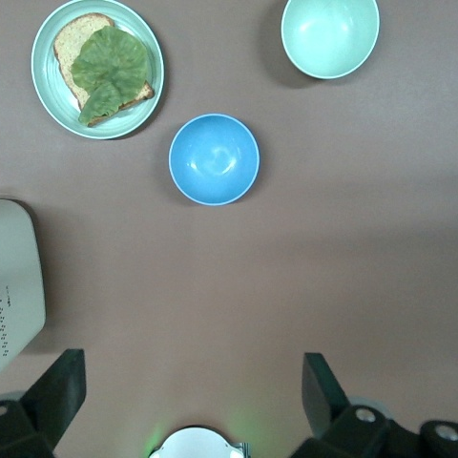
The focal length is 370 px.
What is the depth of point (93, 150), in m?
0.602
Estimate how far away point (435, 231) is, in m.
0.627
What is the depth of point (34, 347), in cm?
68.6
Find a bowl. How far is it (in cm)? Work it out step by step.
Pixel: (330, 35)
Endpoints: (282, 39), (376, 39)
Apparent size = 376 - 282 = 94 px
True size ≈ 13.0 cm
Distance from the camera = focal length × true size / apparent size = 370 × 13.0 / 94 = 51.2 cm
